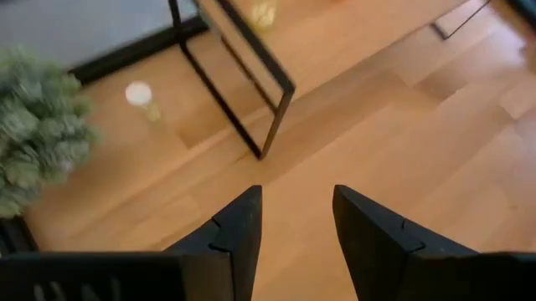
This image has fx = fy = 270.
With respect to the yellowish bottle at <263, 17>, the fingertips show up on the right side of the frame.
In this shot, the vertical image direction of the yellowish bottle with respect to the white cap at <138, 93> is up.
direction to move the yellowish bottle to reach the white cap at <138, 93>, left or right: left
